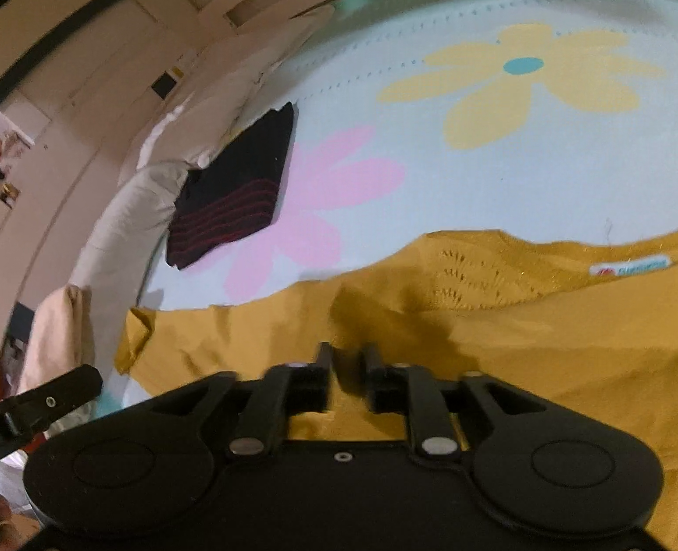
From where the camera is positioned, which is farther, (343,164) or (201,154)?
(201,154)

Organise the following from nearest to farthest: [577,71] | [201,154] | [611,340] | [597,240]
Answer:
[611,340]
[597,240]
[577,71]
[201,154]

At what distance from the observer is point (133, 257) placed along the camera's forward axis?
44.8cm

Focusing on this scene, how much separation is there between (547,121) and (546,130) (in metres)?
0.01

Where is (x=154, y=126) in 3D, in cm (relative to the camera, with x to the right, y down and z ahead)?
(-45.9, -37.1, 66.1)

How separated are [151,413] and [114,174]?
821mm

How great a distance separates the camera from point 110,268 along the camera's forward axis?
41.8cm

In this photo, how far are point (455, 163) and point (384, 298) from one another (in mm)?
134

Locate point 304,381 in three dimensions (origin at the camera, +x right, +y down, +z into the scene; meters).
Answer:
(-0.011, 0.033, 0.099)

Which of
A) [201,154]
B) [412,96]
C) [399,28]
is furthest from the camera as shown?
[201,154]

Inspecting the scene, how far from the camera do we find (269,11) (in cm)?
71.1

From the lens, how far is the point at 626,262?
0.14 meters

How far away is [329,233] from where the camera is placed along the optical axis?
0.920 ft

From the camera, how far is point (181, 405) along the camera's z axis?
0.07 meters

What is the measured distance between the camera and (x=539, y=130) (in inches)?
8.35

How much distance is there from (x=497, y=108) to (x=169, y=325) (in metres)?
0.42

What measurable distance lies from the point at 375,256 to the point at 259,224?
0.15 metres

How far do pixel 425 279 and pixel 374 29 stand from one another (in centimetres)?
54.4

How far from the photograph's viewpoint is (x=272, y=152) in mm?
392

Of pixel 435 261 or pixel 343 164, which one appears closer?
pixel 435 261

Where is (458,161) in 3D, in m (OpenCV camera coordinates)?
(0.096, -0.092, 0.242)

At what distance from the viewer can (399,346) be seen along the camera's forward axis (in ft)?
0.57

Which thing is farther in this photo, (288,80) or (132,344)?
(288,80)
